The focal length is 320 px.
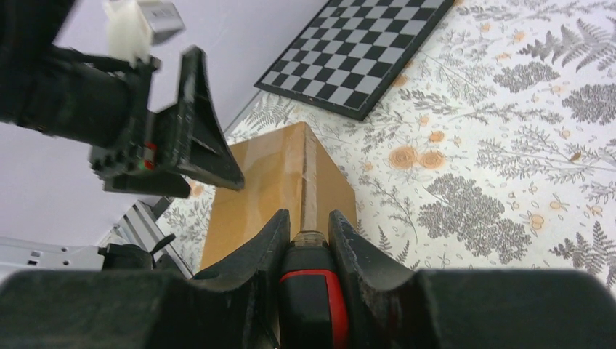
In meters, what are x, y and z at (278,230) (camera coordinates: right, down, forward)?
(-0.012, 0.019, 0.114)

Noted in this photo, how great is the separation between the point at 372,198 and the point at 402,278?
0.38 m

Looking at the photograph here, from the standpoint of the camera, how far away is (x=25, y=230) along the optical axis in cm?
59.6

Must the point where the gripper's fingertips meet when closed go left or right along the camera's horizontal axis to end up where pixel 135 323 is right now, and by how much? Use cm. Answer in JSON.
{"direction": "left", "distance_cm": 1.7}

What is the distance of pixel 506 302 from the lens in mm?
32

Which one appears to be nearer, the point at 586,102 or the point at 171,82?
the point at 586,102

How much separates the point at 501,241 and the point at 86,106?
15.93 inches

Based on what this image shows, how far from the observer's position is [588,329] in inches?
1.19

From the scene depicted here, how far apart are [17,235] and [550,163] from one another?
0.88 m

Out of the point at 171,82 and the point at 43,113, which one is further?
the point at 171,82

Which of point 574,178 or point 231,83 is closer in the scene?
point 574,178

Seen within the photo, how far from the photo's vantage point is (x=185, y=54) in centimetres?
24.9

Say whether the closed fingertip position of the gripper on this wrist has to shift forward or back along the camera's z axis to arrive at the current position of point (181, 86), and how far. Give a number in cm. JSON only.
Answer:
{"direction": "forward", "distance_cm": 9.2}

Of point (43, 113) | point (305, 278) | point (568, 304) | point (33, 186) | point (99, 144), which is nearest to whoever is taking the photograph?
point (568, 304)

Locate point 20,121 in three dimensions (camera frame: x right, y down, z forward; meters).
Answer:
(-0.189, -0.037, 0.202)

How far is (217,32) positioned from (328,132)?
359mm

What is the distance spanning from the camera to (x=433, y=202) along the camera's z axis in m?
0.40

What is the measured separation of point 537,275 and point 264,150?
32.9cm

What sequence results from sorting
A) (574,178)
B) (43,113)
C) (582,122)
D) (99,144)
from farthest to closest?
(582,122) → (574,178) → (99,144) → (43,113)

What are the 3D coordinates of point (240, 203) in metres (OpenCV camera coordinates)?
(-0.072, 0.026, 0.324)

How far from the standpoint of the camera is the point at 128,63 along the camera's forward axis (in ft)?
0.83

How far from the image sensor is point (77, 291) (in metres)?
0.03

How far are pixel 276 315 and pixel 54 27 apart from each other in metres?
0.20

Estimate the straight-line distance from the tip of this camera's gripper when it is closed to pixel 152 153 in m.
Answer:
0.15

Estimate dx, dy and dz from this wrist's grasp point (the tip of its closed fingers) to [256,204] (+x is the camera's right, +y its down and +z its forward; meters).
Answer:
(-0.053, 0.008, 0.163)

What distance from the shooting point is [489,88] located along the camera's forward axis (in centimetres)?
44.9

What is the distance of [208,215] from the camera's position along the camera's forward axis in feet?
1.91
